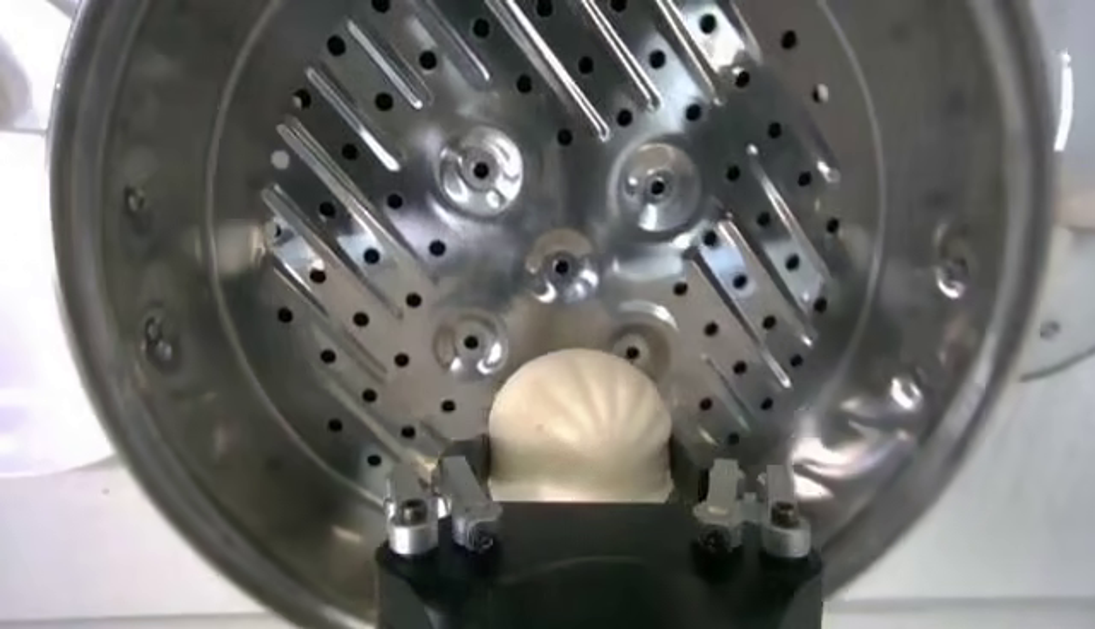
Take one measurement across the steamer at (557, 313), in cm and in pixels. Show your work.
Real size ≈ 29.5 cm
Edge pixels: (69, 313), (1029, 313)
Size in the image = 1029 - 69 = 960 px
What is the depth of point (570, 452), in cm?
21.1
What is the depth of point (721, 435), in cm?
26.8
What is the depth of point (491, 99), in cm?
21.5
